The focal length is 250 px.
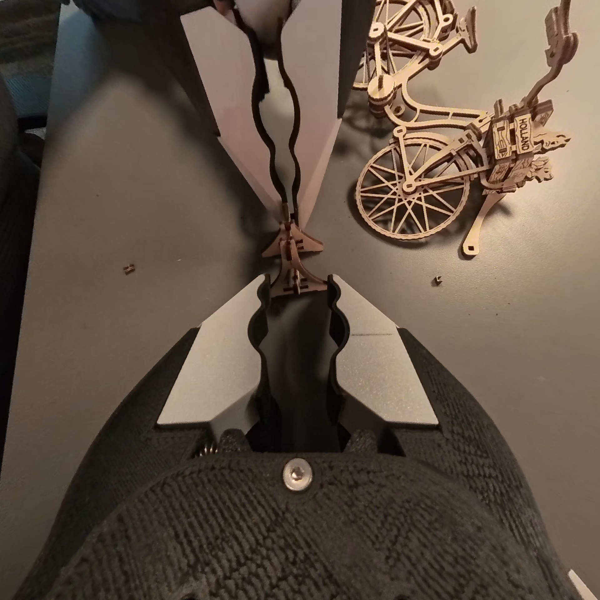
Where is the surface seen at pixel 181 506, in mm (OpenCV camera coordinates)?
(-22, 38, 46)

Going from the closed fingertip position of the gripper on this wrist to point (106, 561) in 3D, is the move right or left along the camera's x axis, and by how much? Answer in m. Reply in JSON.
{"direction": "left", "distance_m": 0.030}

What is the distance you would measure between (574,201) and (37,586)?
27.0 centimetres

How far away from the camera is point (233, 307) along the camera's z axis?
0.347 feet

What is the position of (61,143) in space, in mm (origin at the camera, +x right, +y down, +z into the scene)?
(-199, -130, 210)

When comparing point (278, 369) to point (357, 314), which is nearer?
point (357, 314)

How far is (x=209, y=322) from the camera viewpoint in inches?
3.87

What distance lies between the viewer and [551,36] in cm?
12.2

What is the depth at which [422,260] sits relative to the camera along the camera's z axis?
156 millimetres

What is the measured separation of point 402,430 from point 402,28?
0.25 m

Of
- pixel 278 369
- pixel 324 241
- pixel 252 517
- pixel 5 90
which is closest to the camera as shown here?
pixel 252 517

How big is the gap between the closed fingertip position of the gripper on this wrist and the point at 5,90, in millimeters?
265

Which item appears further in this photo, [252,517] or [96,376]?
[96,376]

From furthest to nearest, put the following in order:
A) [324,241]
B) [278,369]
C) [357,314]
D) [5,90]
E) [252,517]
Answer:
1. [5,90]
2. [324,241]
3. [278,369]
4. [357,314]
5. [252,517]

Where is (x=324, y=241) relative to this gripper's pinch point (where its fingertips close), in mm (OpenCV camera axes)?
(16, -25, 12)

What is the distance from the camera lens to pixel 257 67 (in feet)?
0.36

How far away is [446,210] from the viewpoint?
6.44 inches

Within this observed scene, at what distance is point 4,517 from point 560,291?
0.32 meters

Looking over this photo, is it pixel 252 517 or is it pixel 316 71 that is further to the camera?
pixel 316 71

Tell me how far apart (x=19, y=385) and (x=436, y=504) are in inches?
8.63

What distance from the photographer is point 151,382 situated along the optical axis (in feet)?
0.24

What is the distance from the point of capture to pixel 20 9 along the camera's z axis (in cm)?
157.9

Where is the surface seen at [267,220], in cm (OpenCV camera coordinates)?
(-2.3, -5.4, 17.3)

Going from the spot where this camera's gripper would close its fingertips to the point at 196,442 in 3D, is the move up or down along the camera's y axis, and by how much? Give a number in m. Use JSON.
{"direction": "down", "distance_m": 0.047}

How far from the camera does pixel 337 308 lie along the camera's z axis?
4.13 inches

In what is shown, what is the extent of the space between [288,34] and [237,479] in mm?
153

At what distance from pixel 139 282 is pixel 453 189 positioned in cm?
20.6
